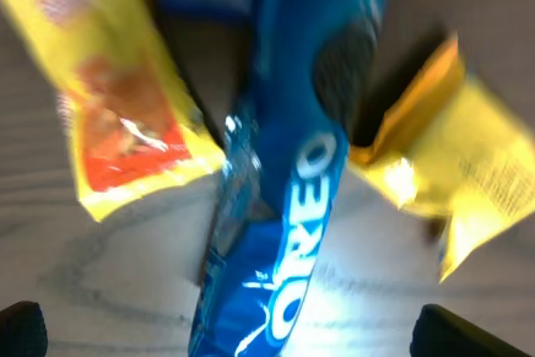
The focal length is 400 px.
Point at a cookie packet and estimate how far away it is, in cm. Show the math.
Position in the image: (455, 162)
Opposite edges: (398, 96), (503, 230)
Apparent span = sqrt((503 - 398)^2 + (230 - 96)^2) = 170 px
Physical span: about 6.5 cm
Distance = focal length * physical span / apparent span = 400 * 6.5 / 170 = 15.3 cm
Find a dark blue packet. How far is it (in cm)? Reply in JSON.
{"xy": [318, 9], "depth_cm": 12.9}
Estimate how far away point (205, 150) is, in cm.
16.4
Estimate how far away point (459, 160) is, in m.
0.150
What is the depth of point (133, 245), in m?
0.194
